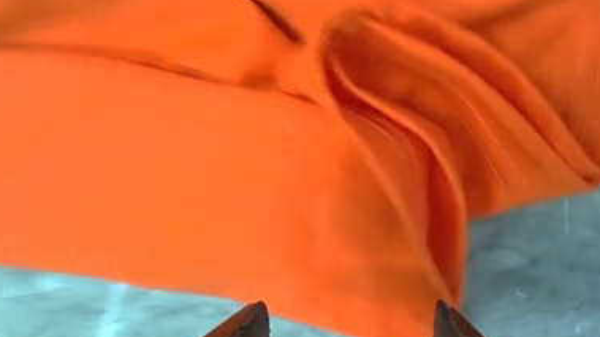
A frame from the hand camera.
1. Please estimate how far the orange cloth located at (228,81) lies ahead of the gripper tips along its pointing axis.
6.7 cm
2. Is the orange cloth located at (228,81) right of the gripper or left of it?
Left
